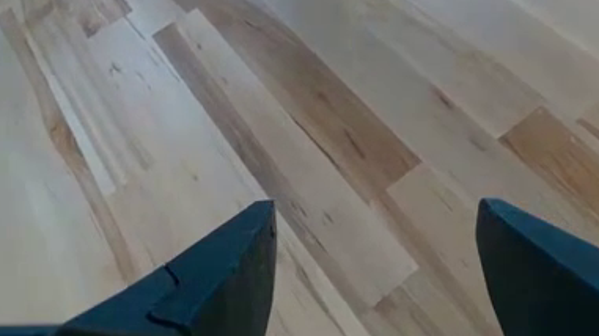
Q1. Length of the straight line joining the spot at pixel (7, 94) and the spot at pixel (112, 209)? Answer in cm.
A1. 16.0

Q2. Length of the straight line joining the spot at pixel (396, 27) and the spot at pixel (253, 252)? Answer in cm.
A2. 31.5

Q3. Length of the straight line joining the spot at pixel (467, 170) and the spot at pixel (62, 317)? Answer in cm.
A3. 25.7

Q4. Check whether the spot at pixel (62, 317) lies at a greater depth than the spot at pixel (7, 94).
A4. no

